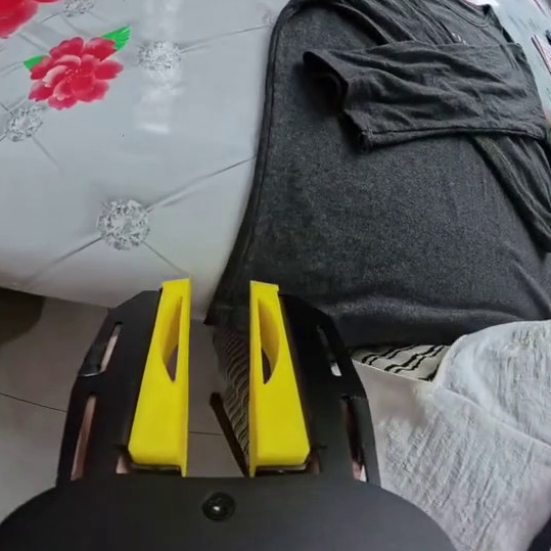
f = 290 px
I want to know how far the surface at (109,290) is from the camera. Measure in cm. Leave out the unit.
19.4

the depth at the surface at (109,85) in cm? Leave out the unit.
18.3

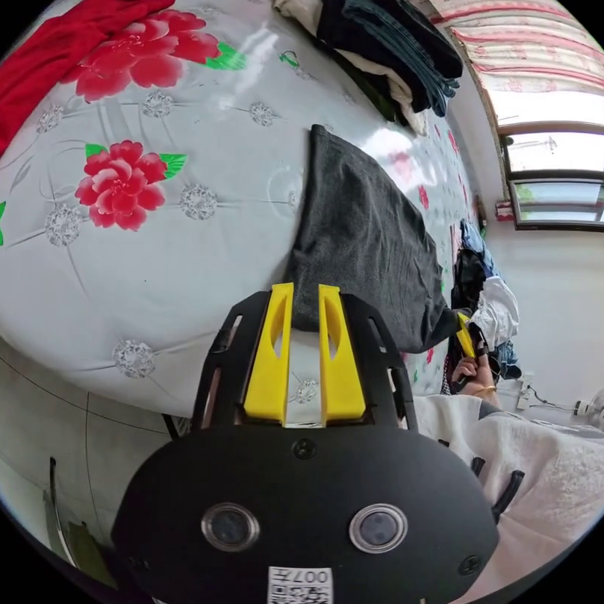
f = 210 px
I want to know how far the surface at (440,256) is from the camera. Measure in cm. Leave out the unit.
65.5

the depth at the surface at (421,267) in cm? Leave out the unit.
50.2

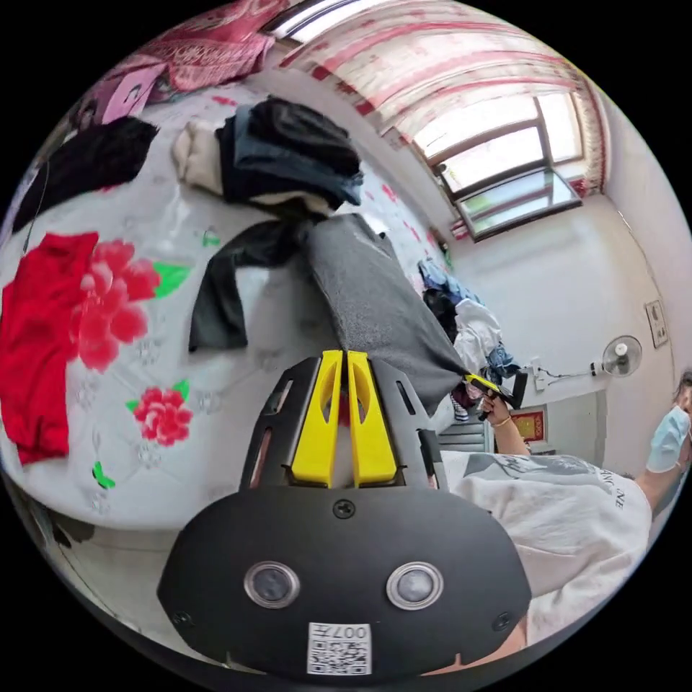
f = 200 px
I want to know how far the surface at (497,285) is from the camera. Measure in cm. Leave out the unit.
195.4

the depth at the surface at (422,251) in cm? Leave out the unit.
146.8

